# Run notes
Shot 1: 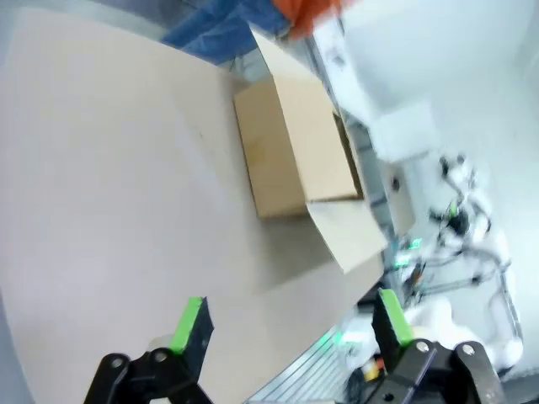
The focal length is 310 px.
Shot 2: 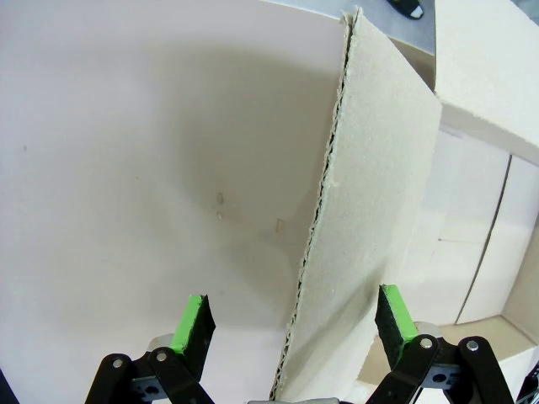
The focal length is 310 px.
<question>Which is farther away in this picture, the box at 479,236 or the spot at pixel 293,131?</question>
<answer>the box at 479,236</answer>
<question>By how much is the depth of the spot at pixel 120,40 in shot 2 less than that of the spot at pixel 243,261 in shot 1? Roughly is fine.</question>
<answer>29 cm</answer>
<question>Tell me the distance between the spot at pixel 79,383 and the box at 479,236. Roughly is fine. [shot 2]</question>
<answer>54 cm</answer>
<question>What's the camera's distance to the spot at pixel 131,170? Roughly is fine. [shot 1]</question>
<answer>35 cm</answer>
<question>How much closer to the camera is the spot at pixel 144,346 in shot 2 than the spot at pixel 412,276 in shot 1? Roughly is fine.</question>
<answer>180 cm</answer>
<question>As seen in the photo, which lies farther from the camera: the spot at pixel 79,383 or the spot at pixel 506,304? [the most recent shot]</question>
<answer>the spot at pixel 506,304</answer>
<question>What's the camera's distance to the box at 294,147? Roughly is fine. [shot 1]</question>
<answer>50 cm</answer>
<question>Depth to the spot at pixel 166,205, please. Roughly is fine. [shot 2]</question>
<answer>25 cm</answer>
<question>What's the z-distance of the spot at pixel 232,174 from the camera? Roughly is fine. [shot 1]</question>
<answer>51 cm</answer>
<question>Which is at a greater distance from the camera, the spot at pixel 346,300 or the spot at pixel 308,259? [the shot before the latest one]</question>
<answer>the spot at pixel 346,300</answer>
